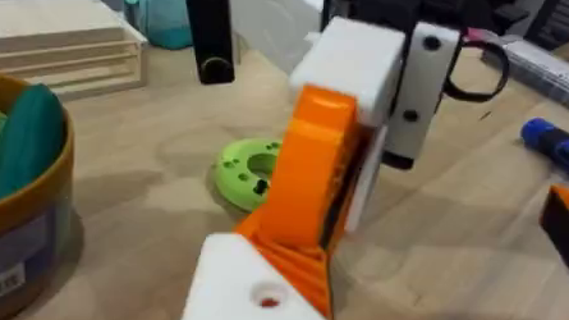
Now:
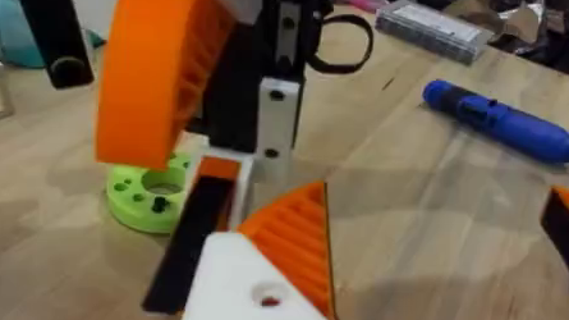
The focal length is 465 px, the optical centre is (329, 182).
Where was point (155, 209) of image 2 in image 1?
[256, 190]
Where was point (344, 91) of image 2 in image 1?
[443, 115]
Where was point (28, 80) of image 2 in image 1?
[166, 57]
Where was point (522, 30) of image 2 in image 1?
out of view
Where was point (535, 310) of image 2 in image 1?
out of view
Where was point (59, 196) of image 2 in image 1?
[175, 164]
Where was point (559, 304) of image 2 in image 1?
out of view
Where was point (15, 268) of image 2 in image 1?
[132, 218]
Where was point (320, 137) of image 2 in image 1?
hidden
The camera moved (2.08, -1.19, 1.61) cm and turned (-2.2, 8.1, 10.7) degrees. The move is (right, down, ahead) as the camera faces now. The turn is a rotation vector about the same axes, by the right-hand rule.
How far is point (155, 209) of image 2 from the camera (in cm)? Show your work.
Match in image 1: (256, 190)
Lens distortion: small
Corrected for the turn = (256, 190) rotated by (2.2, -8.1, -10.7) degrees = (188, 192)
Shift in x = 188 - 155 = 33 px
Pixels from centre = 188 - 329 = -141 px
Depth = (focal length * move right - pixels from centre * move ahead) / shift = (465 * 2.08 - (-141) * 1.61) / 33 = (967.2 - (-227.01)) / 33 = 1194.21 / 33 = 36.2 cm
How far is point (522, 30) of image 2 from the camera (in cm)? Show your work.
Match in image 1: out of view, so can't triangulate
Estimated depth ~ 151.4 cm
